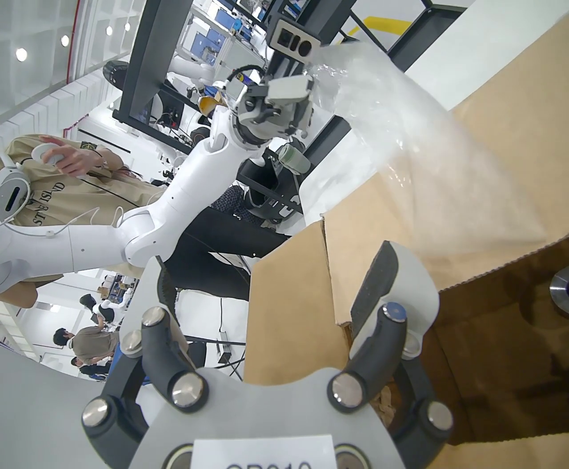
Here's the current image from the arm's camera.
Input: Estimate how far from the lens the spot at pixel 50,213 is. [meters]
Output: 0.591 meters
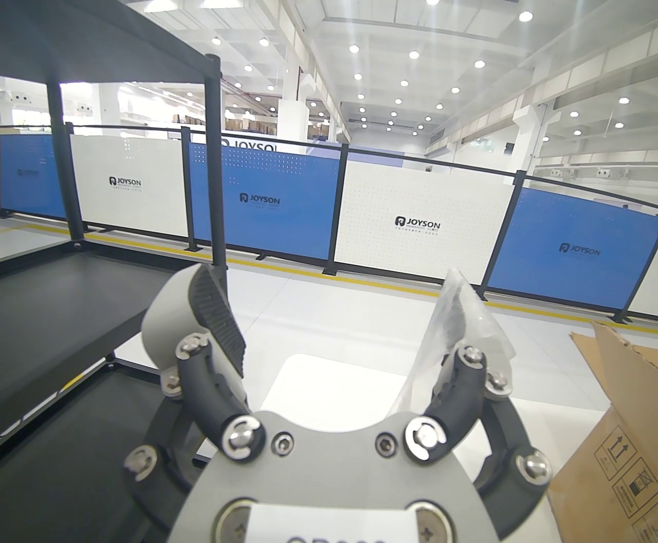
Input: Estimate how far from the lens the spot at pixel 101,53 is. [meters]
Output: 0.284 meters
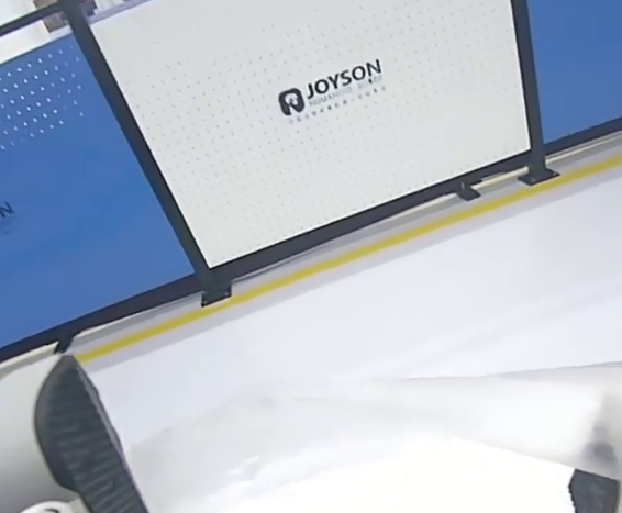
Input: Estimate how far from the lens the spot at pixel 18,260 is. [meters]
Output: 2.173 meters
